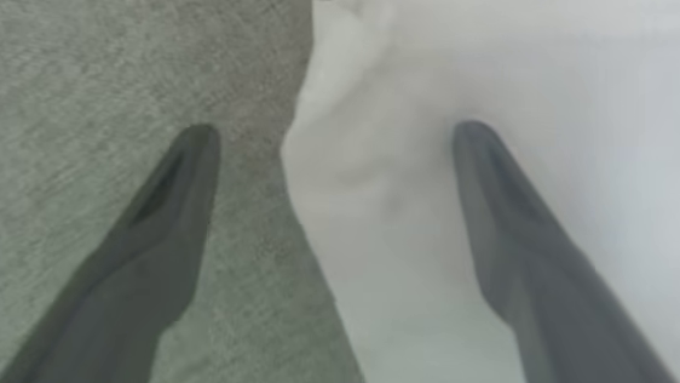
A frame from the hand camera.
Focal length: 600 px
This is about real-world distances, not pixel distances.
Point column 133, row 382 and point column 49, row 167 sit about 4.6 centimeters from each other.
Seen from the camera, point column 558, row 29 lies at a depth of 9.6 centimeters.
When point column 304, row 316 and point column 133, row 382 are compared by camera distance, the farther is point column 304, row 316.
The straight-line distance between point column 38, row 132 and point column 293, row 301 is 5.4 centimeters.
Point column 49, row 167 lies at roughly 10.6 centimeters from the camera.
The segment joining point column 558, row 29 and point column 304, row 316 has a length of 6.7 centimeters.
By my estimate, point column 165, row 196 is 9.0 centimeters from the camera.
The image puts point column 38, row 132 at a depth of 10.5 centimeters.
